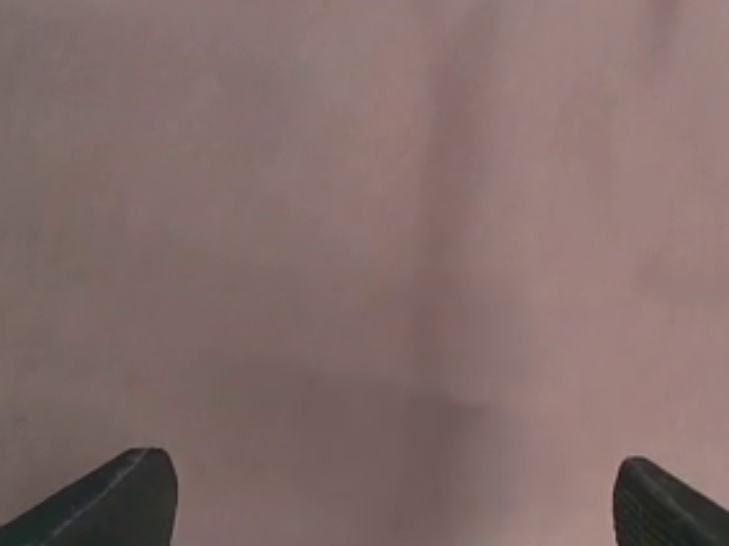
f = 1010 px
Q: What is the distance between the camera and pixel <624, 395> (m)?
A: 0.193 m.
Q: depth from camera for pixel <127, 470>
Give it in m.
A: 0.133 m.
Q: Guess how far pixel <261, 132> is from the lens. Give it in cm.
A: 17.3 cm.
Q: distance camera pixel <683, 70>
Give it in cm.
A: 18.6 cm.
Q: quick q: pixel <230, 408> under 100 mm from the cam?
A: No.
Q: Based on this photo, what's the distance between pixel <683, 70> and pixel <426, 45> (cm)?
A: 4.9 cm.
